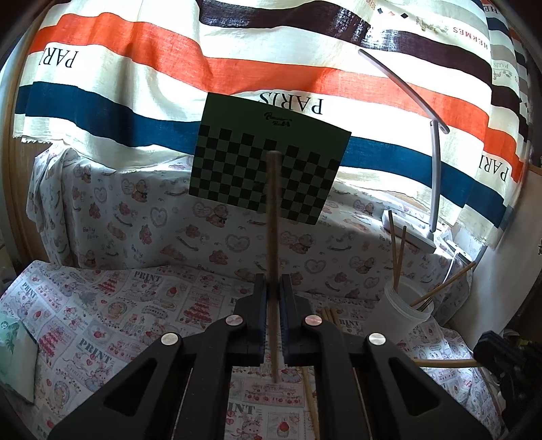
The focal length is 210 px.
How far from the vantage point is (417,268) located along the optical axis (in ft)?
1.148

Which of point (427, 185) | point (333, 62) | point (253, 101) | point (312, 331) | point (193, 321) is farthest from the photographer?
point (427, 185)

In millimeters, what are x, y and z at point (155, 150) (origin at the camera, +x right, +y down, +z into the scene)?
(-187, -125, 289)

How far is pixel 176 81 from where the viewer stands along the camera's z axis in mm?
222

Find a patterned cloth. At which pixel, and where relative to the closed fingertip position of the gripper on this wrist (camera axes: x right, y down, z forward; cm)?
[118, 314], offset (-20.9, 8.8, 8.2)

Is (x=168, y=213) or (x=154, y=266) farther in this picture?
(x=154, y=266)

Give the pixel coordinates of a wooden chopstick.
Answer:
(273, 216)

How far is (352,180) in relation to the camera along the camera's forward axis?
1.274 feet

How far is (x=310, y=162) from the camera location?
235 mm

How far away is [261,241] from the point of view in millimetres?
312

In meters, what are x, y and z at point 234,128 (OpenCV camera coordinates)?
(-0.040, -0.111, 0.214)

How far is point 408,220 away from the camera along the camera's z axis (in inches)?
16.31

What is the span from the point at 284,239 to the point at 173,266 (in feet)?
0.629

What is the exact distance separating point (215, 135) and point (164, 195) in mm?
125

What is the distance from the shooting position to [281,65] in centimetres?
24.4

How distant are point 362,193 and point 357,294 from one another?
0.208 meters

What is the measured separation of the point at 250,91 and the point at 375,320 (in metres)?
0.423

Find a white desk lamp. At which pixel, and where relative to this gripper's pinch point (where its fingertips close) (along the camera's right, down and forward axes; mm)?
(435, 162), offset (313, -154, 158)

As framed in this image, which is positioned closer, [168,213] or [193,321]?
[193,321]

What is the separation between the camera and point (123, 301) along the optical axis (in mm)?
242

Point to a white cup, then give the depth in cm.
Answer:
[400,311], 23.7 cm
